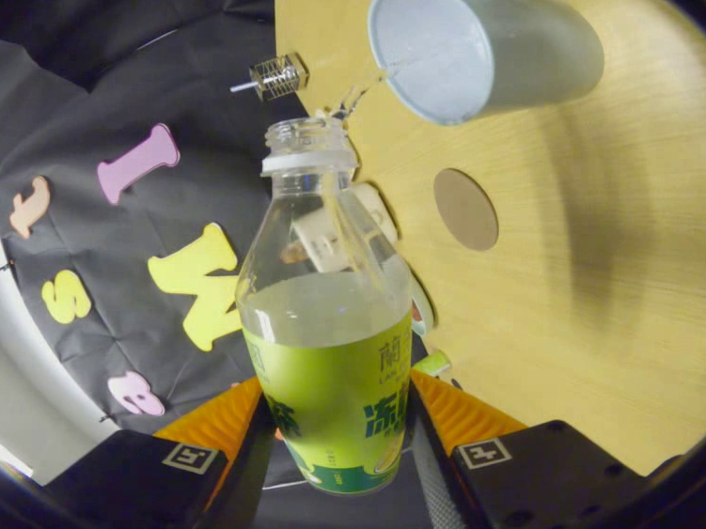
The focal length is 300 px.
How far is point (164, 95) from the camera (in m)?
0.657
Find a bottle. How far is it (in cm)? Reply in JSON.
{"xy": [321, 296], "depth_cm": 7.8}
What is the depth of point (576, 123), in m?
0.128
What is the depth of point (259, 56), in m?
0.662
